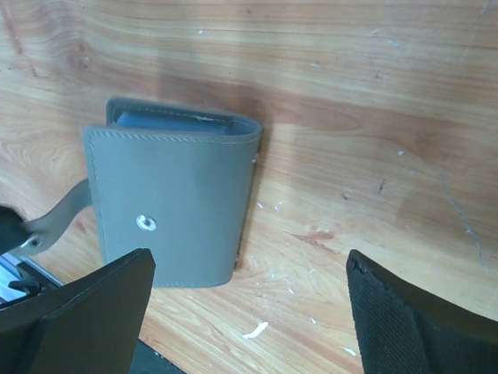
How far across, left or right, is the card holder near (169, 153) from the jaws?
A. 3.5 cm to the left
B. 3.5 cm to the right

A. 3.5 cm to the left

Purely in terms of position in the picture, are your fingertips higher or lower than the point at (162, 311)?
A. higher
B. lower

A. higher

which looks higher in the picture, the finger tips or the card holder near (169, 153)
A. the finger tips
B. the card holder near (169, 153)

B. the card holder near (169, 153)

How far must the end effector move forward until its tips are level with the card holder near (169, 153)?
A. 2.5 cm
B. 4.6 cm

B. 4.6 cm

